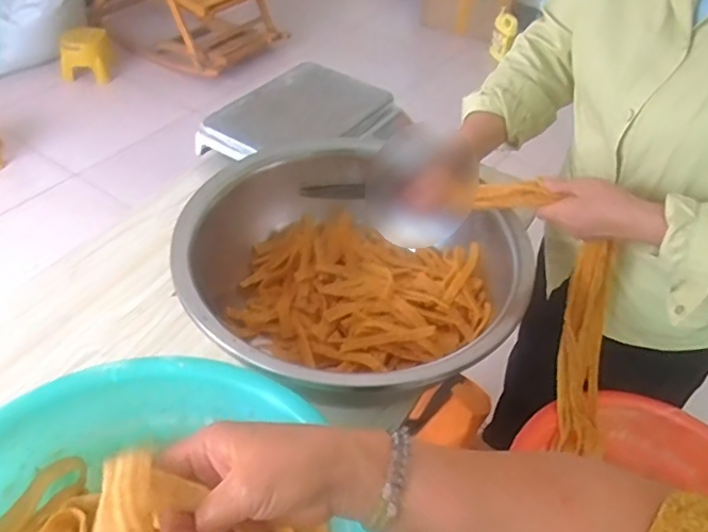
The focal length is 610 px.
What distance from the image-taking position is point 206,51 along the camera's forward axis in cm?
264.7

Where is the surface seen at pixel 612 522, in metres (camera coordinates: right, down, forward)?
(0.157, 0.156, 0.374)

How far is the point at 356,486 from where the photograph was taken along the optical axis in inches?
14.11

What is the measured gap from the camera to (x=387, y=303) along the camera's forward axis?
0.88 meters

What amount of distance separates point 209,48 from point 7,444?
2400mm

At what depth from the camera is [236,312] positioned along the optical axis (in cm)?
86.3

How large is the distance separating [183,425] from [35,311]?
0.36 m

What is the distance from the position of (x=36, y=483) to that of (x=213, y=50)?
236.2cm

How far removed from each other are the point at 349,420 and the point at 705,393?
4.137 ft

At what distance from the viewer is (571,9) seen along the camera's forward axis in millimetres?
819

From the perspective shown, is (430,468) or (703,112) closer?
(430,468)

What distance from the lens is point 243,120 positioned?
109.8 centimetres

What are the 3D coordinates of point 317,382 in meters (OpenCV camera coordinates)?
(-0.040, 0.125, 0.663)

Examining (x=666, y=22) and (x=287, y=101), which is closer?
(x=666, y=22)

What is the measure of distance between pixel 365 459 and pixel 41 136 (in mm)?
2551

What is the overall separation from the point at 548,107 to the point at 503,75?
0.08 m

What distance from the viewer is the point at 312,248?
963 mm

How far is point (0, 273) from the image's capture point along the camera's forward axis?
5.860 ft

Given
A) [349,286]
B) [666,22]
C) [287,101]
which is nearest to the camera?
[666,22]

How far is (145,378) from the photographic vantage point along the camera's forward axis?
0.64m

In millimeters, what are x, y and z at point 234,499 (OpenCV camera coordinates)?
(-67, 130, 343)

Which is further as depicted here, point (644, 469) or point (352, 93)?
point (352, 93)

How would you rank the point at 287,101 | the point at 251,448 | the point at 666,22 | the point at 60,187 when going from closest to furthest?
1. the point at 251,448
2. the point at 666,22
3. the point at 287,101
4. the point at 60,187
